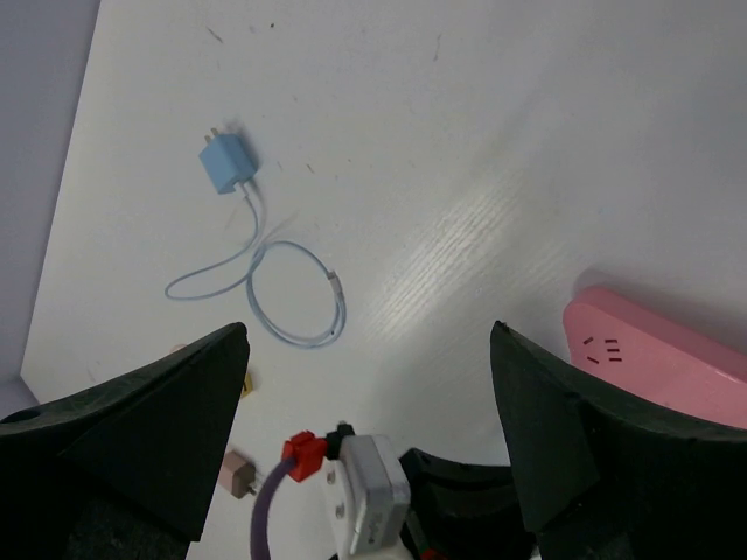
For the blue charger plug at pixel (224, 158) to get to the pink power strip, it must be dragged across the image to the right.
Sliding the blue charger plug over to the pink power strip would move it in the image in this vertical direction: down.
the blue charger plug is the destination; in depth from the camera, the pink power strip goes farther
